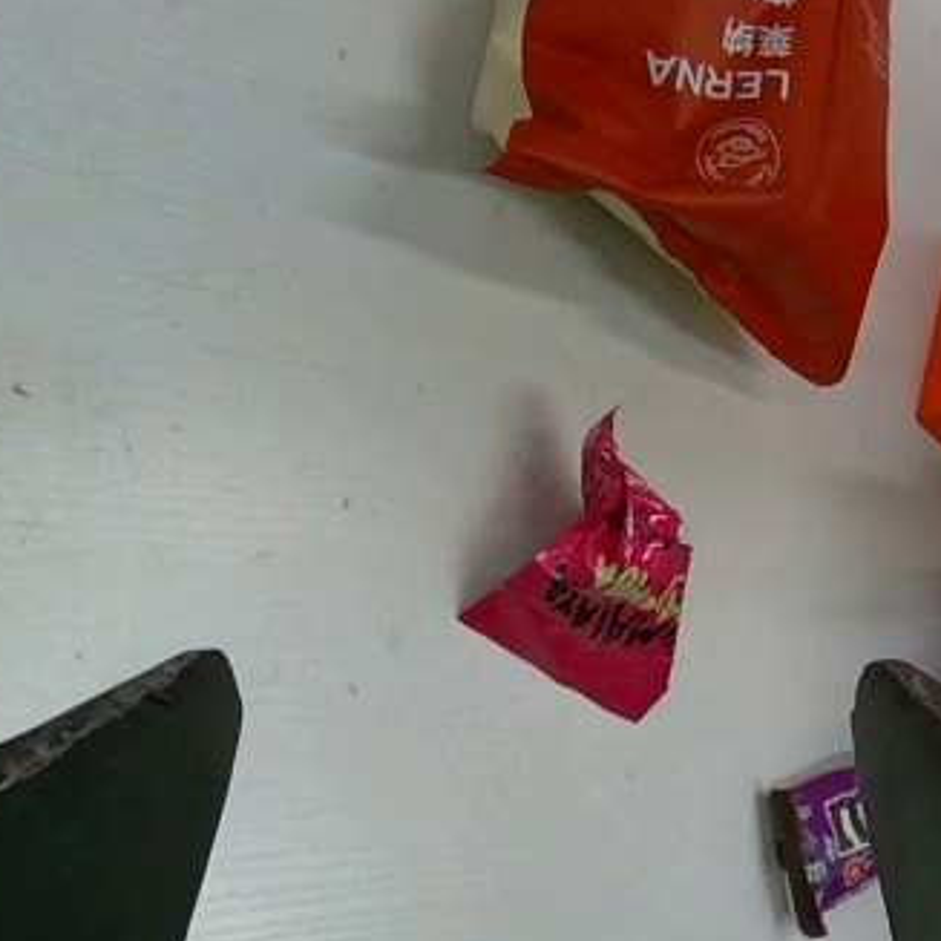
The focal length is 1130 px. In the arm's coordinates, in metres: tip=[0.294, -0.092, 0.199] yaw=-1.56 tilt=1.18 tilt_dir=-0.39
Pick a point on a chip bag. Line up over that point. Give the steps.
Chip bag: pixel (703, 73)
Spot straight below the gripper: (62, 691)
Offset right in the image: about 0.150 m
Offset up in the image: about 0.189 m
Image right, in the arm's axes = (cos(yaw), sin(yaw)) = (cos(-1.56), sin(-1.56)) = (0.011, -1.000)
Image up, in the arm's axes = (-sin(yaw), cos(yaw)) = (1.000, 0.011)
Move = offset right * image right + offset up * image up = 0.150 * (0.011, -1.000) + 0.189 * (1.000, 0.011) = (0.191, -0.148) m
Target = tip + move = (0.294, -0.092) + (0.191, -0.148) = (0.485, -0.240) m
Length of the move = sqrt(0.191^2 + (-0.148)^2) = 0.242 m
Lined up to begin with (within 0.02 m)? 0.242 >= 0.02, so no
